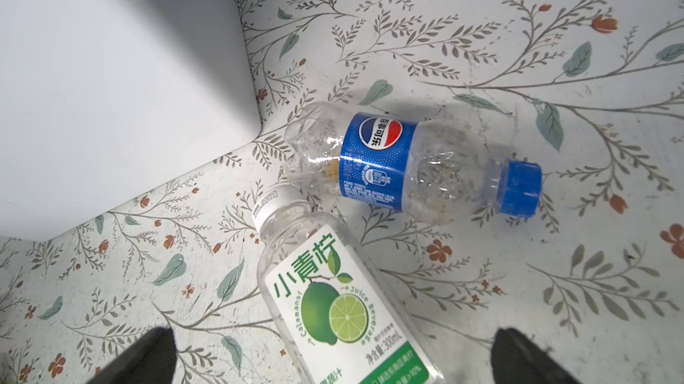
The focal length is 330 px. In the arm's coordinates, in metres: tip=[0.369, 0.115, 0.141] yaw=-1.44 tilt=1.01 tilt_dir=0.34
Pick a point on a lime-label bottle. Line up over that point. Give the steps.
Lime-label bottle: at (349, 319)
Spot straight below the gripper: (383, 348)
Error right in the picture ≈ -0.017 m
Error up in the picture ≈ 0.013 m
Picture right, in the arm's axes = (cos(yaw), sin(yaw)) = (cos(-1.44), sin(-1.44)) = (0.130, -0.991)
Picture up, in the arm's axes = (-sin(yaw), cos(yaw)) = (0.991, 0.130)
Move = error right × picture right + error up × picture up = -0.017 × (0.130, -0.991) + 0.013 × (0.991, 0.130) = (0.011, 0.019) m
New position = tip + move = (0.369, 0.115) + (0.011, 0.019) = (0.380, 0.134) m
Distance to move = √(0.011² + 0.019²) = 0.022 m
Lined up already (within 0.02 m)? 0.022 ≥ 0.02, so no
